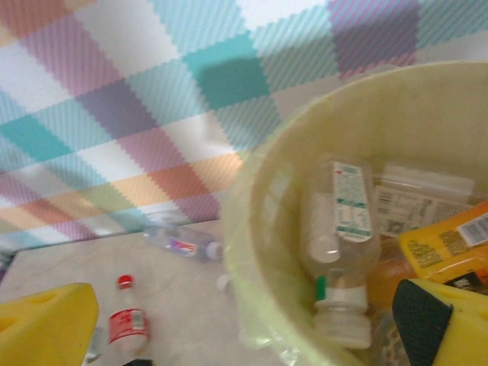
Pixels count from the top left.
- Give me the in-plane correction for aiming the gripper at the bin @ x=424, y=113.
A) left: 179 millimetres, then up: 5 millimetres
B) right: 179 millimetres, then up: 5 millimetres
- B)
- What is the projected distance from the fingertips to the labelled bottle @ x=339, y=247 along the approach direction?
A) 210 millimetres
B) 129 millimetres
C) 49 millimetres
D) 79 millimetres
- B)
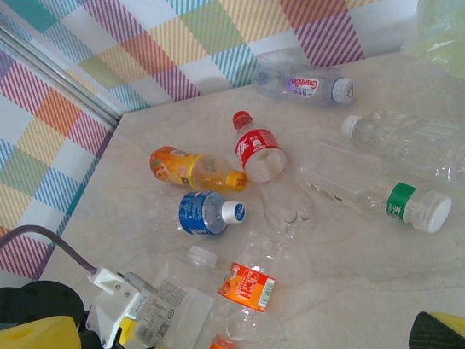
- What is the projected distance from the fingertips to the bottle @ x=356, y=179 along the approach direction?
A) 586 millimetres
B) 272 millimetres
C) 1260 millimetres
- B)
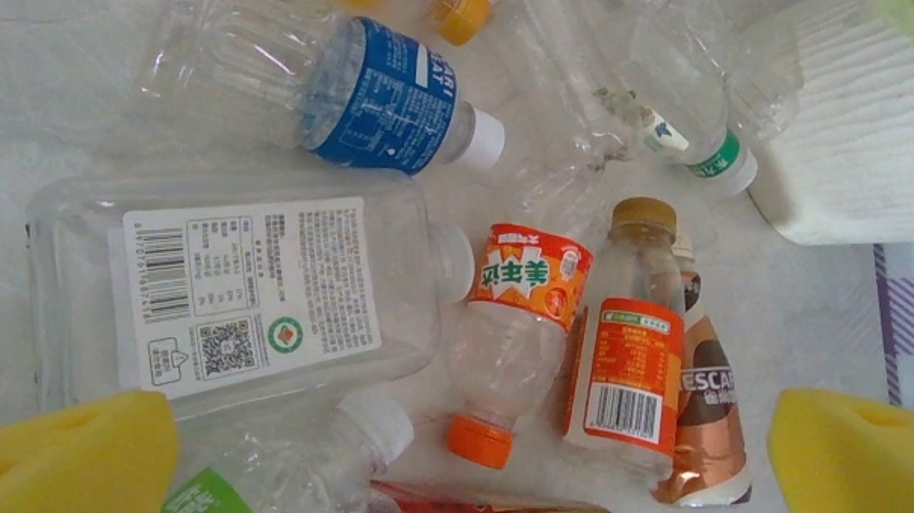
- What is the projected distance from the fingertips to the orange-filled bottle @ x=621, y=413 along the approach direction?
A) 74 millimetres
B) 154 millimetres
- B)
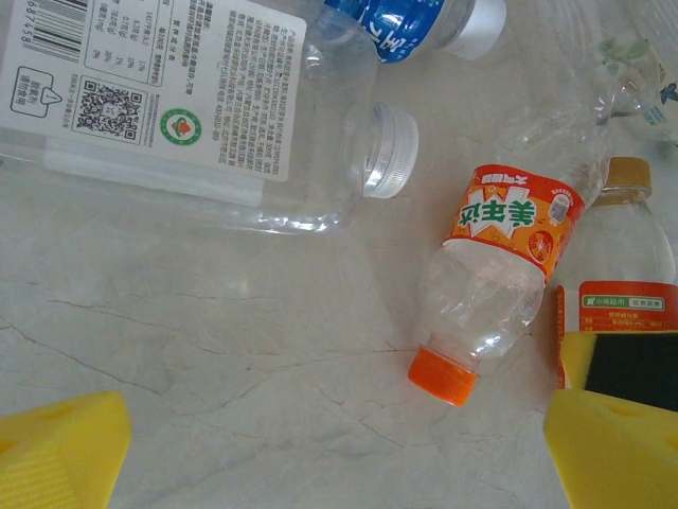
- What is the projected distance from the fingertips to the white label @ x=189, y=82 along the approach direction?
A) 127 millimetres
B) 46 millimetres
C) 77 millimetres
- C)
